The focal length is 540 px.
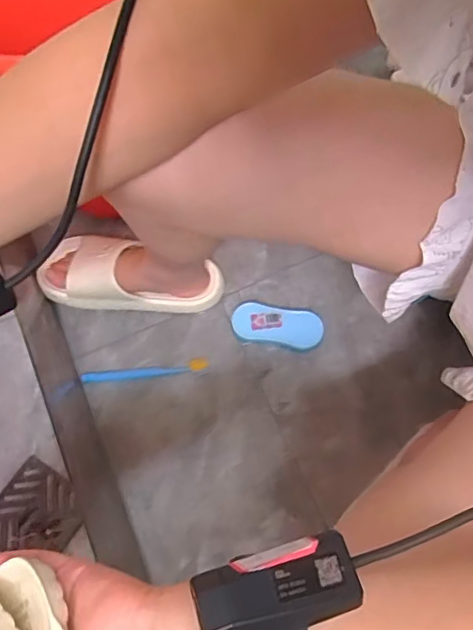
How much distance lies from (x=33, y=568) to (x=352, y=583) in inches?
6.26

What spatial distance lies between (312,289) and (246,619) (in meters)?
0.63

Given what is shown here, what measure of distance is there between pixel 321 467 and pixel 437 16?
606 millimetres

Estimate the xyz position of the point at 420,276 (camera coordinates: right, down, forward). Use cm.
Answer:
(16.5, -3.3, 47.1)

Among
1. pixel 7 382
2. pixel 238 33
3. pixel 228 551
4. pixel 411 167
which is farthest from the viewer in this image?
pixel 228 551

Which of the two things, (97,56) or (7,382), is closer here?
(97,56)

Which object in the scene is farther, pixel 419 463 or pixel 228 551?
pixel 228 551

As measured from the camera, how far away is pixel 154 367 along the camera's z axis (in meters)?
0.78

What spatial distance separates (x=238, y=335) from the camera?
78.3 centimetres

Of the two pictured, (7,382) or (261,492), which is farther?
(261,492)

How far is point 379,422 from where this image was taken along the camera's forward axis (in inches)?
28.76

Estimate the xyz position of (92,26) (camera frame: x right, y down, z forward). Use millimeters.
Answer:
(-70, -141, 275)

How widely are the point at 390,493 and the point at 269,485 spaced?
36.6cm

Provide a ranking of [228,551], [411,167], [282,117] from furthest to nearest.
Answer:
[228,551] → [411,167] → [282,117]

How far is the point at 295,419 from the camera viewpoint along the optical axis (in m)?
0.75

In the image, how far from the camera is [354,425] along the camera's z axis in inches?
28.99

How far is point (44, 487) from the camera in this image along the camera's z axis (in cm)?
55.9

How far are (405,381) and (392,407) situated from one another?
0.04m

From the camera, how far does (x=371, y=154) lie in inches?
14.04

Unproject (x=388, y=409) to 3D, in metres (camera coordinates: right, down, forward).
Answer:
(0.213, 0.134, 0.734)

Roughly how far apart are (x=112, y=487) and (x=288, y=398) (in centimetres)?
26.4

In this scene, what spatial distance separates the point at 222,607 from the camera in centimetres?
20.8

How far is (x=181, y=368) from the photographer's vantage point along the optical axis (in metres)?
0.78
